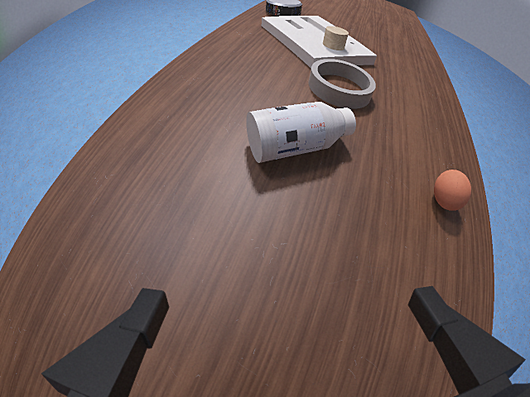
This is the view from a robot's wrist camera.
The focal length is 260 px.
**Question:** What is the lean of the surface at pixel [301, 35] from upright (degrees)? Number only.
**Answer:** 90

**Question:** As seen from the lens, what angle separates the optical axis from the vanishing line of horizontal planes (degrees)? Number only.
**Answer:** 58

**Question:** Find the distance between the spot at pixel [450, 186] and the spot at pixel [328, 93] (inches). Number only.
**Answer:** 7.2

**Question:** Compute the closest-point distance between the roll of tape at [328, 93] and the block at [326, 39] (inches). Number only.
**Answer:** 0.5

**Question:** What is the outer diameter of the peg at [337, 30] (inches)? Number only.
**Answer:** 1.5

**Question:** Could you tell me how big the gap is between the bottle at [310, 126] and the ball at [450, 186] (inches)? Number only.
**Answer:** 4.1

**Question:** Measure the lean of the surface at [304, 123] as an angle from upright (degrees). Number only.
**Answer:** 56

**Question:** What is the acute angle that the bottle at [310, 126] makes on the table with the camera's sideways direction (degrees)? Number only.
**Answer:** 19

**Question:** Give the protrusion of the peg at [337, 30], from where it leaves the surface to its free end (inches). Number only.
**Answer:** 1.2

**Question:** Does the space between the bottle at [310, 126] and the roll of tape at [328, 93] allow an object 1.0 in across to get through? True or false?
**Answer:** true

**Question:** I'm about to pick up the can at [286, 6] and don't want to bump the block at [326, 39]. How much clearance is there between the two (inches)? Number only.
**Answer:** 1.5

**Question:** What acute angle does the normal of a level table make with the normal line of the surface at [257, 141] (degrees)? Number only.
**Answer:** 89

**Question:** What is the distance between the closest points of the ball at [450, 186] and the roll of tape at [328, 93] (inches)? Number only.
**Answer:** 5.4

